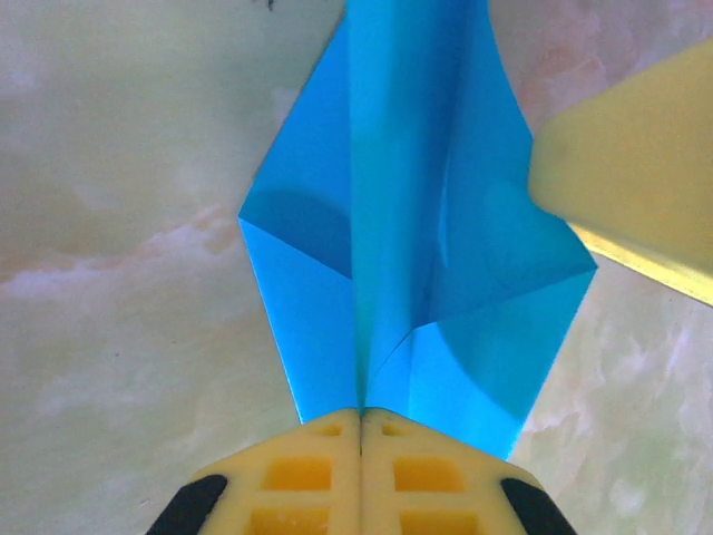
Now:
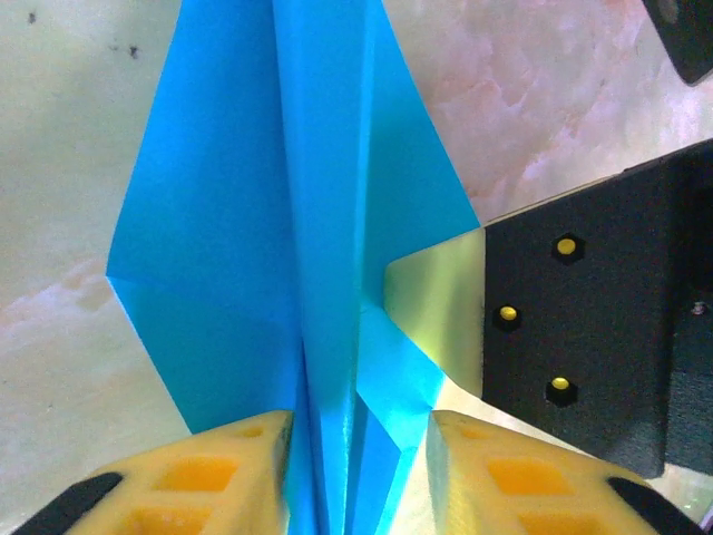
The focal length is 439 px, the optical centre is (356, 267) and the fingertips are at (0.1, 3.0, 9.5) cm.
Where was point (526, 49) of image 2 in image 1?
[633, 29]
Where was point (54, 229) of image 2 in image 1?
[189, 170]
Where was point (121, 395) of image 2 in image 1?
[235, 339]
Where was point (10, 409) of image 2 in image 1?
[140, 341]
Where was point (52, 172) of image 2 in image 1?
[192, 115]
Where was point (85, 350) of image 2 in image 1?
[206, 292]
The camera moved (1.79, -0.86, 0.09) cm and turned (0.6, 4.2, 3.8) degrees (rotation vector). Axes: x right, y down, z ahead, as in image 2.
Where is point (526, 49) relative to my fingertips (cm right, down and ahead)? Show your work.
Same point in image 1: (633, 29)
Lens distortion: small
Without the rotation = (633, 29) rotated by (-0.6, -4.2, -3.8) degrees = (573, 28)
Parallax in x = 573 - 526 = 47 px
Pixels from centre = 573 - 356 = 217 px
Depth = (focal length × move right - pixels from centre × move ahead) / parallax = (439 × 1.79 - 217 × 0.09) / 47 = (785.81 - 19.53) / 47 = 766.28 / 47 = 16.3 cm
Right of the camera = (x - centre x) × depth / focal length = (526 - 356) × 16.3 / 439 = 6.3 cm
Down from the camera = (y - centre y) × depth / focal length = (49 - 267) × 16.3 / 439 = -8.1 cm
From the fingertips = (right, down, depth) - fingertips = (6.3, -8.1, 16.3) - (0.1, 3.0, 9.5) = (6.2, -11.1, 6.8) cm
If I closed now, would that point be between the fingertips? no
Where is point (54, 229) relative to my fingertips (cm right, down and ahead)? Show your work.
Same point in image 1: (189, 170)
Lens distortion: small
Without the rotation = (189, 170) rotated by (-0.6, -4.2, -3.8) degrees = (145, 184)
Parallax in x = 145 - 54 = 91 px
Pixels from centre = 145 - 356 = -211 px
Depth = (focal length × move right - pixels from centre × move ahead) / parallax = (439 × 1.79 - (-211) × 0.09) / 91 = (785.81 - (-18.99)) / 91 = 804.8 / 91 = 8.8 cm
Right of the camera = (x - centre x) × depth / focal length = (54 - 356) × 8.8 / 439 = -6.1 cm
Down from the camera = (y - centre y) × depth / focal length = (229 - 267) × 8.8 / 439 = -0.8 cm
From the fingertips = (right, down, depth) - fingertips = (-6.1, -0.8, 8.8) - (0.1, 3.0, 9.5) = (-6.2, -3.8, -0.7) cm
If I closed now, would that point be between the fingertips? no
